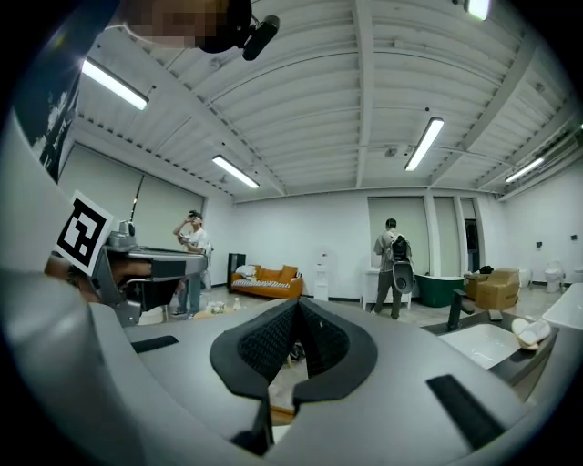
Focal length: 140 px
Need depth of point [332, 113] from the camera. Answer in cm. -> Its depth is about 139.4 cm.
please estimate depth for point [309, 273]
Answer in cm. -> Maybe 318.7 cm.
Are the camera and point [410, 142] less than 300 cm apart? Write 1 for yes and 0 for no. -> 1
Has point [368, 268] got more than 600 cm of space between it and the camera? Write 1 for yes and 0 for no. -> 0
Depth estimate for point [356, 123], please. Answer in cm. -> 149.3 cm or so.
